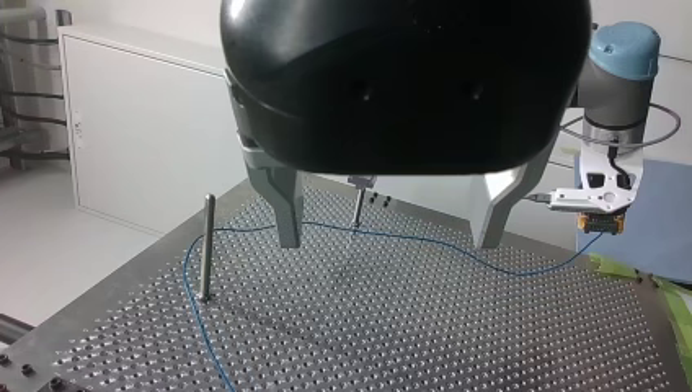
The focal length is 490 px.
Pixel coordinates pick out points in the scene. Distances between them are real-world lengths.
Now find how far point (317, 260) is from point (25, 361). Approx. 40.7 centimeters.
What's the distance to point (317, 260) from the camera position? Approx. 79.9 centimeters.
Give me the depth of point (568, 231). Approx. 143.2 centimeters.
Straight-line distance, point (568, 231) to point (128, 144)? Approx. 150.2 centimeters.
how far apart point (149, 82) and point (98, 334) Approx. 127.2 centimeters.
From this vantage point, how far off is point (128, 144)? Approx. 178.9 centimeters.
